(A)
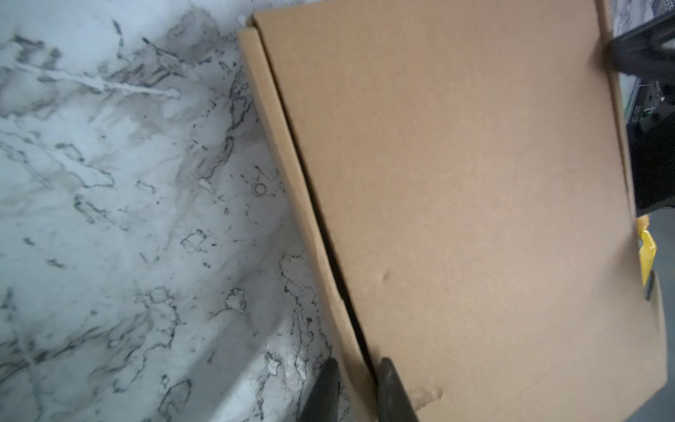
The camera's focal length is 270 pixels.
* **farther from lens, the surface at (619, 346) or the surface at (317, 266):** The surface at (619, 346)
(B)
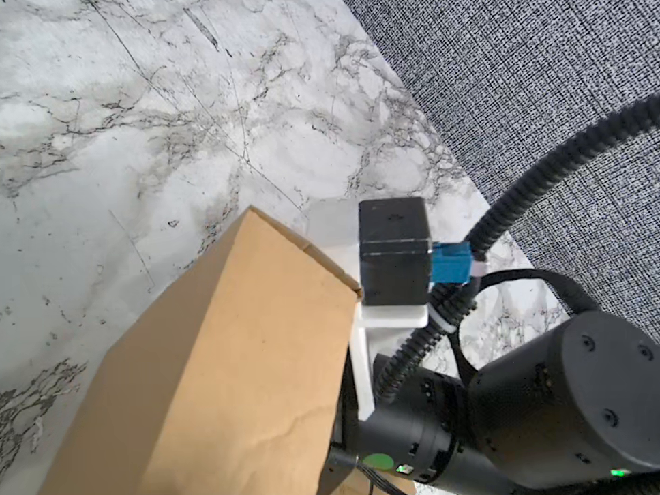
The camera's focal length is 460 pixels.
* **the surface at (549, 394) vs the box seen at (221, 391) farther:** The surface at (549, 394)
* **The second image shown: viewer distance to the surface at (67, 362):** 22.1 centimetres
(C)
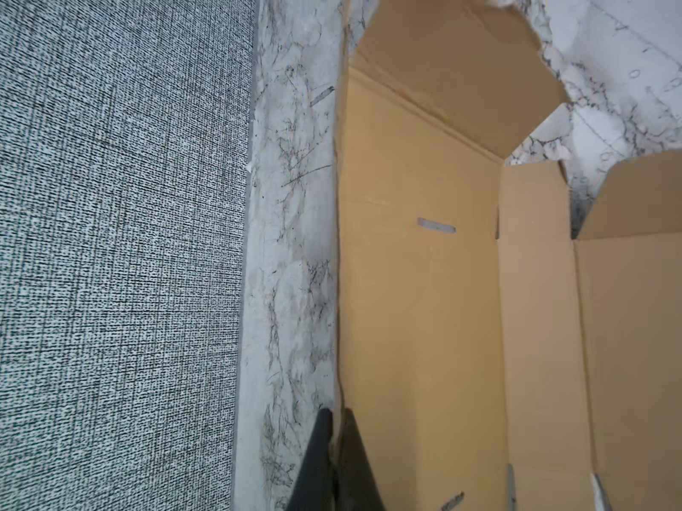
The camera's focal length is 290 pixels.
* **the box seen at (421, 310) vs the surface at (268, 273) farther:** The surface at (268, 273)
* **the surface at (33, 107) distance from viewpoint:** 30.2 centimetres
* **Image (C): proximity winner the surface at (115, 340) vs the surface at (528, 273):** The surface at (528, 273)
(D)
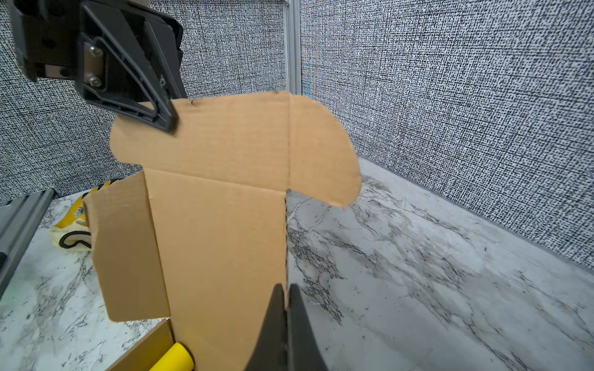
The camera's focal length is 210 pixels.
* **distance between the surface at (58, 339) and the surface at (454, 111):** 68.5 centimetres
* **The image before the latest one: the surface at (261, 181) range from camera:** 43.9 centimetres
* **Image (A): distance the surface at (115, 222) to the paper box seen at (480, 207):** 13.6 centimetres
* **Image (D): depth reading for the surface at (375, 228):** 36.4 centimetres
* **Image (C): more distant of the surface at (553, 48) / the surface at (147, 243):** The surface at (147, 243)
